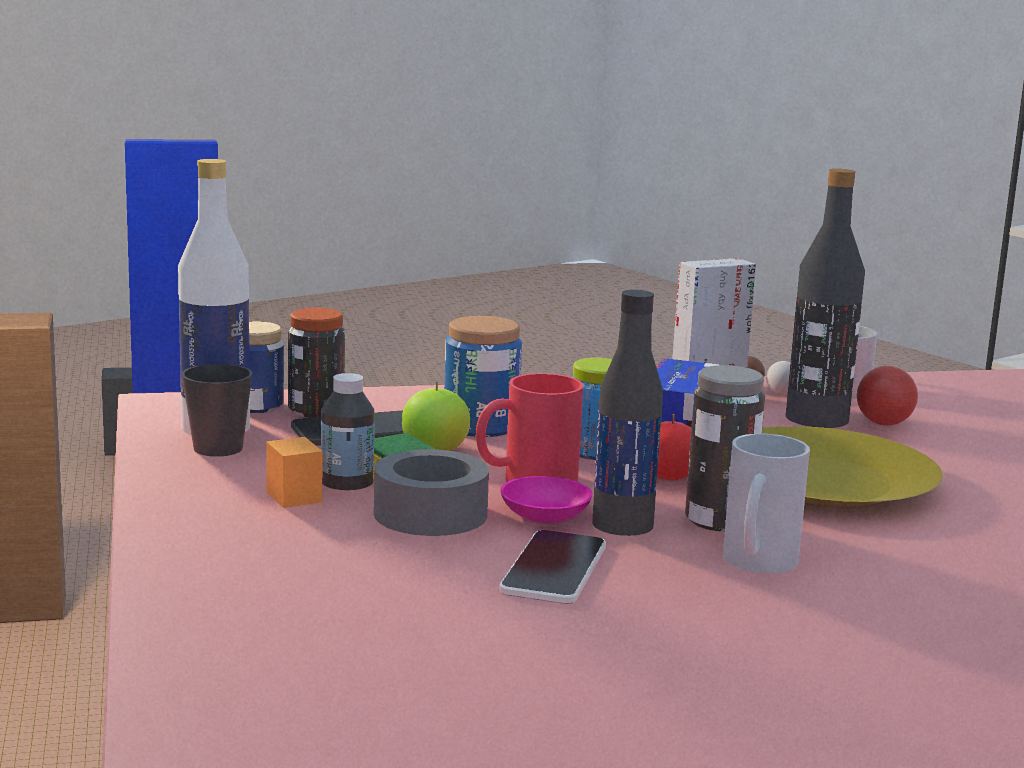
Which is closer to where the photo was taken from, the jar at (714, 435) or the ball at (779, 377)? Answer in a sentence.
Between the jar at (714, 435) and the ball at (779, 377), the lens is nearest to the jar.
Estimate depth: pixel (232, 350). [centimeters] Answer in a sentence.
Pixel (232, 350) has a depth from the camera of 167 cm.
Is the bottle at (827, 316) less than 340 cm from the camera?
Yep.
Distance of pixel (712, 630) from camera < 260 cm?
Yep.
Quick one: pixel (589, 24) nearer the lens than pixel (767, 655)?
Nope.
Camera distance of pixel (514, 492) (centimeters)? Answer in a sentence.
Pixel (514, 492) sits 152 cm from the camera.
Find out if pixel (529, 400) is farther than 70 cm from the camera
Yep.
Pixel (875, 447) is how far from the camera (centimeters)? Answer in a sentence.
In camera coordinates, pixel (875, 447) has a depth of 169 cm.
